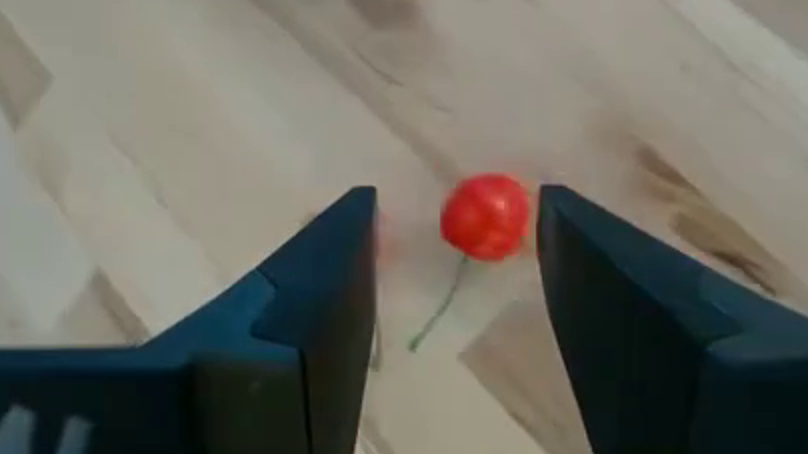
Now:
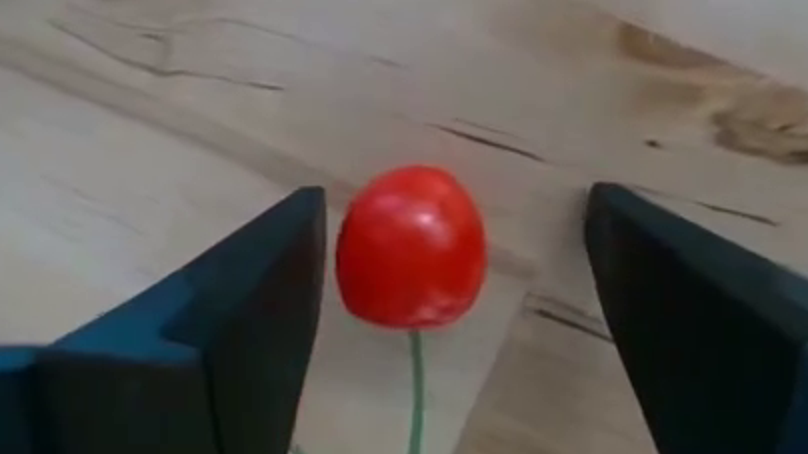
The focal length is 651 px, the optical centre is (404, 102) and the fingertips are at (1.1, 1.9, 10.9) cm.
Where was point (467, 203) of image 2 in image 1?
[523, 201]
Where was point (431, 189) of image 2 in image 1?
[507, 188]
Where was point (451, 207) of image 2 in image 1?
[514, 200]
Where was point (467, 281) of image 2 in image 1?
[514, 241]
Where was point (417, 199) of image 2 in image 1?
[498, 191]
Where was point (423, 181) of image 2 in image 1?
[504, 183]
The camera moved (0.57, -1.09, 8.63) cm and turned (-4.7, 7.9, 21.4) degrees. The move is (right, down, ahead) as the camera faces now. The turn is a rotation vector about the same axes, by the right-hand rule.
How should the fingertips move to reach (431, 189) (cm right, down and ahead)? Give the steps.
Match in image 1: (507, 188)
Lens distortion: small
Corrected for the turn = (507, 188) rotated by (4.7, -7.9, -21.4) degrees = (432, 108)
Shift in y = 108 − 189 = -81 px
Pixels from centre = 108 − 102 = 6 px
Depth = (focal length × move down − pixels from centre × move ahead) ÷ shift = (651 × (-1.09) − 6 × 8.63) ÷ (-81) = (-709.59 − 51.78) ÷ (-81) = -761.37 ÷ (-81) = 9.4 cm
Right of the camera = (x − centre x) × depth ÷ focal length = (431 − 404) × 9.4 ÷ 651 = 0.4 cm
Down from the camera = (y − centre y) × depth ÷ focal length = (189 − 102) × 9.4 ÷ 651 = 1.3 cm
From the fingertips = (right, down, depth) − fingertips = (0.4, 1.3, 9.4) − (1.1, 1.9, 10.9) = (-0.7, -0.6, -1.5) cm
Between the fingers? maybe
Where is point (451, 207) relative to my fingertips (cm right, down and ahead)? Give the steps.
Match in image 1: (514, 200)
Lens distortion: small
Corrected for the turn = (514, 200) rotated by (4.7, -7.9, -21.4) degrees = (442, 117)
Shift in y = 117 − 207 = -90 px
Pixels from centre = 117 − 102 = 15 px
Depth = (focal length × move down − pixels from centre × move ahead) ÷ shift = (651 × (-1.09) − 15 × 8.63) ÷ (-90) = (-709.59 − 129.45) ÷ (-90) = -839.04 ÷ (-90) = 9.3 cm
Right of the camera = (x − centre x) × depth ÷ focal length = (451 − 404) × 9.3 ÷ 651 = 0.7 cm
Down from the camera = (y − centre y) × depth ÷ focal length = (207 − 102) × 9.3 ÷ 651 = 1.5 cm
From the fingertips = (right, down, depth) − fingertips = (0.7, 1.5, 9.3) − (1.1, 1.9, 10.9) = (-0.4, -0.4, -1.6) cm
Between the fingers? yes
